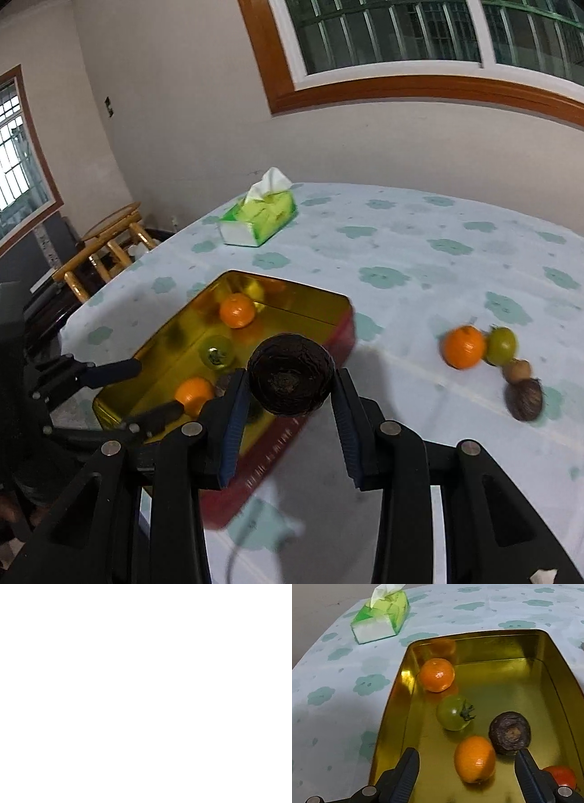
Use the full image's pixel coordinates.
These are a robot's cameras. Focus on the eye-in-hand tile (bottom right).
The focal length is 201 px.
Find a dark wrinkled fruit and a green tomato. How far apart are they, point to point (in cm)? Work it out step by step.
Dark wrinkled fruit: at (508, 727), depth ≈ 17.2 cm
Green tomato: at (453, 713), depth ≈ 18.7 cm
Offset in the image plane ≈ 5.0 cm
Depth offset = 18.7 - 17.2 = 1.5 cm
Distance = √(offset in the image plane² + depth offset²) = √(5.0² + 1.5²) = 5.2 cm
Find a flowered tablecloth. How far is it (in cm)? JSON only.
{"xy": [312, 680], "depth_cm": 31.2}
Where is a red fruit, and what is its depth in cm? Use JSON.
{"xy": [562, 776], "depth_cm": 13.1}
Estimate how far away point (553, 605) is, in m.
0.384
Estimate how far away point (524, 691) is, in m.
0.229
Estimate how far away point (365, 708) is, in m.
0.244
